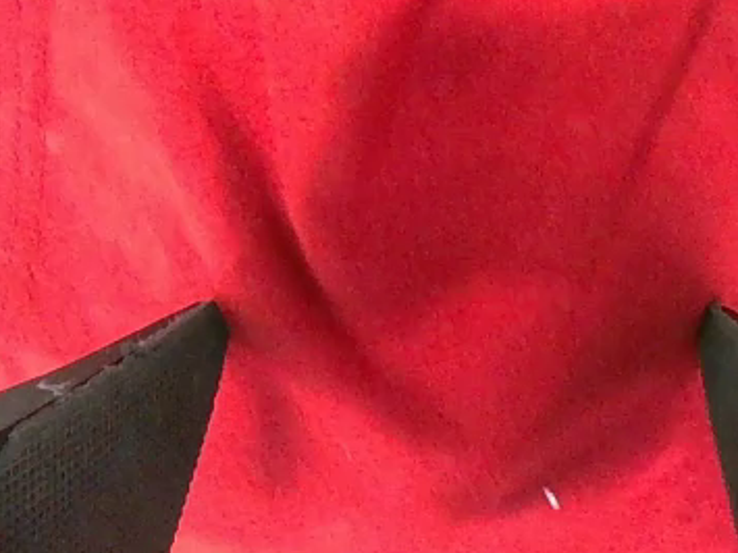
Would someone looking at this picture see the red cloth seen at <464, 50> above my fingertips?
Yes
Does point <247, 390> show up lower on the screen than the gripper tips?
Yes
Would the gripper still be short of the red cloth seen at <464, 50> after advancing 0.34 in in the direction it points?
Yes
